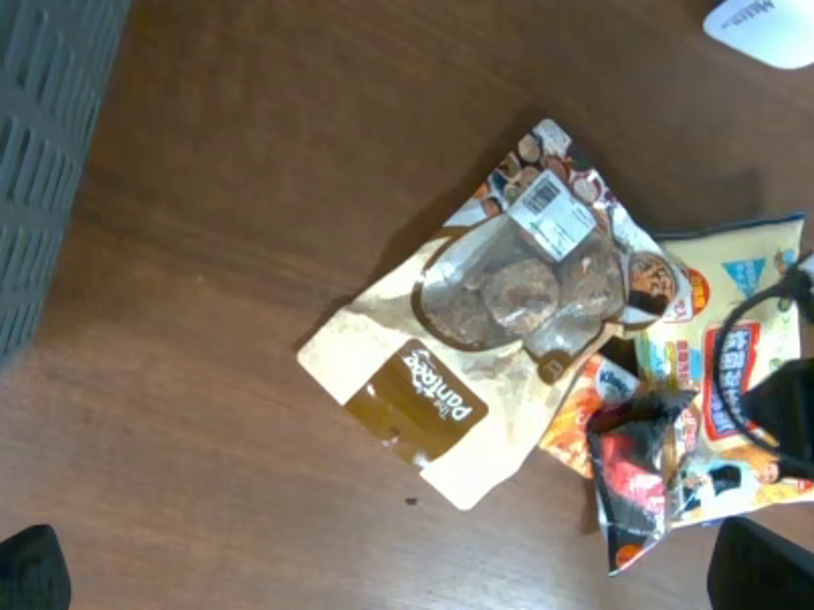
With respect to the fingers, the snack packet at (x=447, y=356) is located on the right.
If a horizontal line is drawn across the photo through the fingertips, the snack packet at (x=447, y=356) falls above it.
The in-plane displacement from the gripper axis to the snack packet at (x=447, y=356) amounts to 0.03m right and 0.13m down.
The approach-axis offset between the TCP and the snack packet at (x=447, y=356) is 0.30m.
